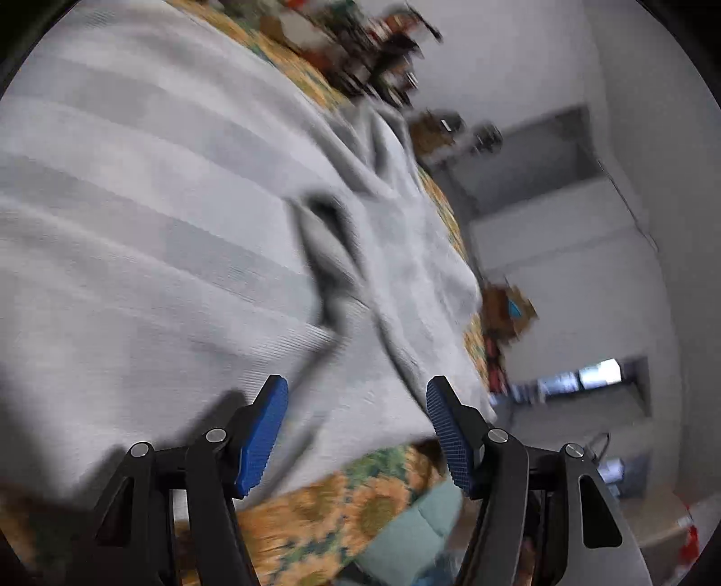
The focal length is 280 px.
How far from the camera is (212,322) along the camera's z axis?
0.132 m

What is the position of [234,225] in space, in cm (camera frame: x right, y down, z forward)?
(-7.8, -5.4, 15.9)

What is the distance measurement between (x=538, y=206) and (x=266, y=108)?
3.875 m

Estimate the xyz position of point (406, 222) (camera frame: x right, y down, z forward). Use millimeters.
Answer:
(59, -105, 321)

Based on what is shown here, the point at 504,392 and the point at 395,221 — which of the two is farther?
the point at 504,392

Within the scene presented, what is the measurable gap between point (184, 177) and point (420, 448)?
0.315 meters

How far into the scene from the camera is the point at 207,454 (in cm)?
6.9

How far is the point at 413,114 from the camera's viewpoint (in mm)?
2252

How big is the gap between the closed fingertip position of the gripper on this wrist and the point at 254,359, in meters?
0.062

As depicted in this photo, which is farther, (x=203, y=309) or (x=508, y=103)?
(x=508, y=103)

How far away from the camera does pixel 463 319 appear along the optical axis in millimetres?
407

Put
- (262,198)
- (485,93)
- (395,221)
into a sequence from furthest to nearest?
(485,93)
(395,221)
(262,198)

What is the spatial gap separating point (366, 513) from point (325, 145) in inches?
13.93

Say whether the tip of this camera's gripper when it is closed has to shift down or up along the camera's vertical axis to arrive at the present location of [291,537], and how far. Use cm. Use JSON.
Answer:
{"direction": "down", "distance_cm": 12.1}

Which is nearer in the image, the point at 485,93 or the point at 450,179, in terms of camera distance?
the point at 485,93

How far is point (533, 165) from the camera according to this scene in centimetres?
276.8

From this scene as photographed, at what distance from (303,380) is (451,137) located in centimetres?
294.9

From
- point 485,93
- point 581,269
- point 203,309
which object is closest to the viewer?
point 203,309

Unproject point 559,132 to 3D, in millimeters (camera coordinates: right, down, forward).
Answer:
(2460, -2157, 2178)

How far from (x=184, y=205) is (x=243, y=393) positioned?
11.4cm

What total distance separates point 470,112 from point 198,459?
127.55 inches

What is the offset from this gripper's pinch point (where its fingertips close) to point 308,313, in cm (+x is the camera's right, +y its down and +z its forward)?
(-3.4, -3.1, 6.6)

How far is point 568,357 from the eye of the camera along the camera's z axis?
251.6 centimetres

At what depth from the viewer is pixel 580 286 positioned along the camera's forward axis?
251.0cm

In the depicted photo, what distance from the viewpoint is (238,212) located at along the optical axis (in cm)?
16.3

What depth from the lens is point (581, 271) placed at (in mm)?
2513

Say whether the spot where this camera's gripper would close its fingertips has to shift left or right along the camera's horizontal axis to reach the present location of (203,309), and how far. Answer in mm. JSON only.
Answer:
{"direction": "left", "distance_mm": 81}
